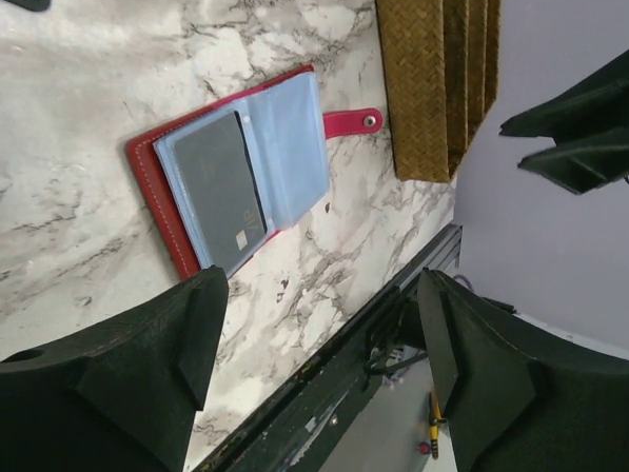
Should the gripper move right or left so that it ends up farther from the grey credit card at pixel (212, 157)?
Right

In a straight line, is the wicker tray at pixel (436, 13) more than 50 cm from where the gripper's fingertips are?
No

Which way, closer to the camera or farther from it, must the grey credit card be carried to arrive at the wicker tray at pixel (436, 13)?
Farther

Image question: is the wicker tray at pixel (436, 13) up or down from the grey credit card?
Up

